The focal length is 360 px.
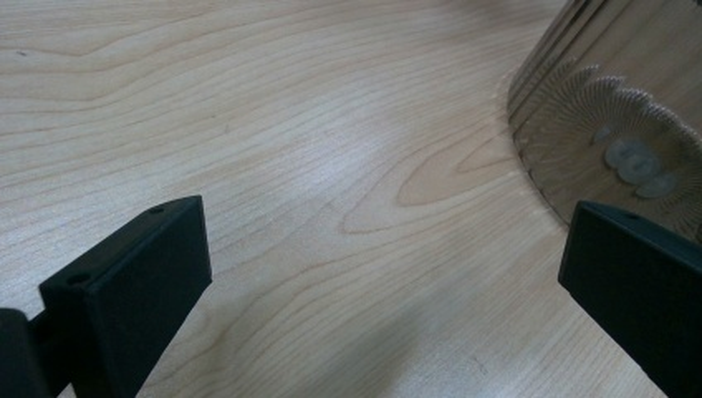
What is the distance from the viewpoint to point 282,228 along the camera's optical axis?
0.13 meters

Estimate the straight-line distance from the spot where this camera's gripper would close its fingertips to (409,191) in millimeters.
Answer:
46

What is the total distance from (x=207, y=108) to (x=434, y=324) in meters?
0.12

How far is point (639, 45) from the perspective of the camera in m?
0.13

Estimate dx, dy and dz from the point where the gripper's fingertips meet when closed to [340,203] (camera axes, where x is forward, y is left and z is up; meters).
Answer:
(0.030, 0.014, 0.006)

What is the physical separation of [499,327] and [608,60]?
0.369 ft

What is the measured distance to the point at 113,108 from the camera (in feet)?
0.45

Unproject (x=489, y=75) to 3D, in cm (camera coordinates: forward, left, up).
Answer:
(21.7, -8.4, 7.5)

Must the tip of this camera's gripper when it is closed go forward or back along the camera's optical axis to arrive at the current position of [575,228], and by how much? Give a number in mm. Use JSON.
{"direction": "back", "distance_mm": 29}

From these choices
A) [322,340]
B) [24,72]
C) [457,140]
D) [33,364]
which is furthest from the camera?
[457,140]

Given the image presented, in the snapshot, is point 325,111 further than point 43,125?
Yes

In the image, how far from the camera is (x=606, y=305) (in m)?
0.08

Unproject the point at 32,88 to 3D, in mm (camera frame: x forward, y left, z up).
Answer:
(133, 119, 41)

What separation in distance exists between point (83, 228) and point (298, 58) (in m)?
0.12

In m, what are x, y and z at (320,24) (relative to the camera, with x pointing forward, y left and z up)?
(0.198, 0.017, 0.097)

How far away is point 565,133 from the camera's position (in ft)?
0.52

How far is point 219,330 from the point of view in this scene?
109mm

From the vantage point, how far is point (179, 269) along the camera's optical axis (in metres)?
0.07

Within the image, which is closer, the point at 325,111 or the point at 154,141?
the point at 154,141

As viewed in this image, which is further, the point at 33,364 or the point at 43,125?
the point at 43,125

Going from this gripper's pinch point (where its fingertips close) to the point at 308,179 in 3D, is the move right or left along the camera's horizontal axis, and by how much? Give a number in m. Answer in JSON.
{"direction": "left", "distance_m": 0.027}

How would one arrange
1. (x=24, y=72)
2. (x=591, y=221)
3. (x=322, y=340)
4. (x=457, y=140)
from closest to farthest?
1. (x=591, y=221)
2. (x=322, y=340)
3. (x=24, y=72)
4. (x=457, y=140)

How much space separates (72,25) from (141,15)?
0.03 meters

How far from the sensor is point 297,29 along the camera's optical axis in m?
0.19

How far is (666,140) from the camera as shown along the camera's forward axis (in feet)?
0.42

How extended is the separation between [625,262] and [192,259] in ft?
0.29
